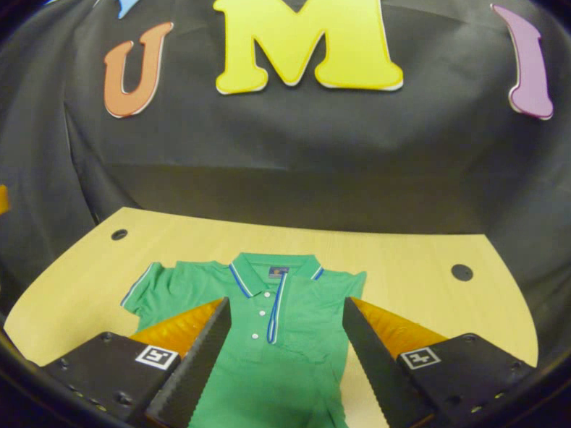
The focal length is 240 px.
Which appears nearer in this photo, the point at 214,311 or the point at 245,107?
the point at 214,311

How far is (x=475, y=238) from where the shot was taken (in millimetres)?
441

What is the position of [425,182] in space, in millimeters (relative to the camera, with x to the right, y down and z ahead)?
(268, -65, 383)

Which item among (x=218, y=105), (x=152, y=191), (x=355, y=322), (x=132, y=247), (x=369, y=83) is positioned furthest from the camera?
(x=152, y=191)

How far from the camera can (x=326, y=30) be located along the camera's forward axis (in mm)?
267

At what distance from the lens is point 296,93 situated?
0.353 m

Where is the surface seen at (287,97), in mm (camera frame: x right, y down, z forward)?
(3, -233, 361)

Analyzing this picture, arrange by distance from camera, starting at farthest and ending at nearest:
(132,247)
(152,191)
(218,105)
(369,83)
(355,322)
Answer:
1. (152,191)
2. (132,247)
3. (218,105)
4. (369,83)
5. (355,322)

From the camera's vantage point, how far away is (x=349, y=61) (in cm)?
29.2

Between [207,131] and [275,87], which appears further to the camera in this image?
[207,131]

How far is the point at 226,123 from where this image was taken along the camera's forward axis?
0.416 meters

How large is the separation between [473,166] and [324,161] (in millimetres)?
301

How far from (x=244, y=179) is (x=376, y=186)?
0.880 feet

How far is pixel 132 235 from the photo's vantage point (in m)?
0.521

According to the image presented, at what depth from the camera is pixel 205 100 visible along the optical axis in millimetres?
399

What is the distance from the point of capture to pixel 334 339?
27.8 cm

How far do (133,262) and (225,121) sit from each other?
1.312 feet

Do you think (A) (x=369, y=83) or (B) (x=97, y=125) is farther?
(B) (x=97, y=125)

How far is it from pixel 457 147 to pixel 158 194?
72.0 centimetres

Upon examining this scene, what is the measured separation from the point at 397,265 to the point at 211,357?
411 mm

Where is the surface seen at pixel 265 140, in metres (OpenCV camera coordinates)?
(-0.037, -0.156, 0.414)

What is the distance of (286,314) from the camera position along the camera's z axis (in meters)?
0.327

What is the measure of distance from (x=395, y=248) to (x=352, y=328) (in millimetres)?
393
